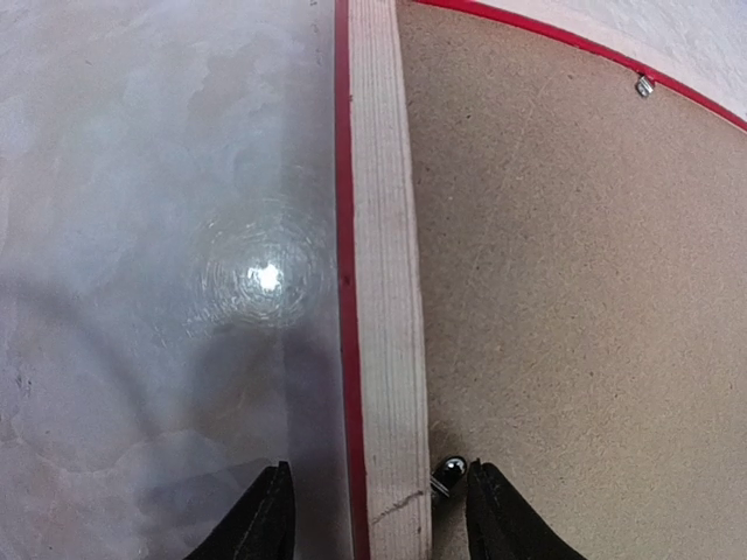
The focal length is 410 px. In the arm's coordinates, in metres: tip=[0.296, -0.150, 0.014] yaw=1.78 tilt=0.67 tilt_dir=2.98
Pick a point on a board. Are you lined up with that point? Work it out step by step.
Board: pixel (560, 292)
Spot straight below the gripper: (379, 484)
Error right in the image ~ 0.056 m
Error up in the image ~ 0.049 m
Image right, in the arm's axes = (cos(yaw), sin(yaw)) = (cos(1.78), sin(1.78)) = (-0.208, 0.978)
Image up, in the arm's axes = (-sin(yaw), cos(yaw)) = (-0.978, -0.208)
Move = error right * image right + error up * image up = 0.056 * (-0.208, 0.978) + 0.049 * (-0.978, -0.208) = (-0.060, 0.045) m
Target = tip + move = (0.296, -0.150) + (-0.060, 0.045) = (0.236, -0.105) m
Distance to move = sqrt((-0.060)**2 + 0.045**2) = 0.075 m
Lined up (within 0.02 m)? 0.075 >= 0.02, so no
